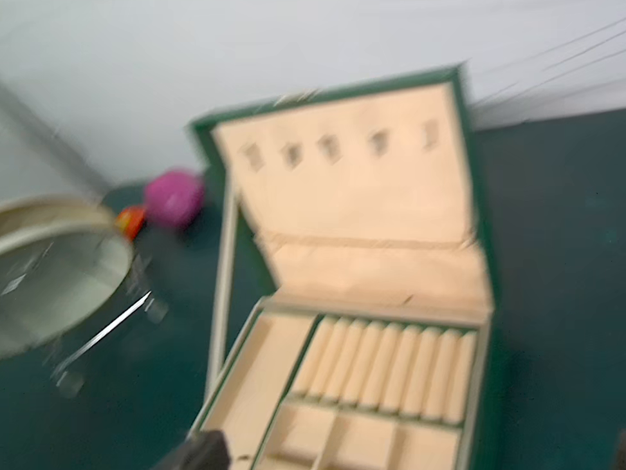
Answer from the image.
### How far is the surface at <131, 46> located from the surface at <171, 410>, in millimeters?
I get 459 millimeters.

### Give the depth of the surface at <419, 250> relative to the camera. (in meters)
Around 0.35 meters.

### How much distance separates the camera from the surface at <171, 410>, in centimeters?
About 50 centimeters from the camera.

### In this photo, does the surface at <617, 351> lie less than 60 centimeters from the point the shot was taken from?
Yes

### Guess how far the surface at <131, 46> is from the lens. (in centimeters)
Its depth is about 67 centimeters.

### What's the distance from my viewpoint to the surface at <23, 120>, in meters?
The camera is 0.84 meters from the surface at <23, 120>.

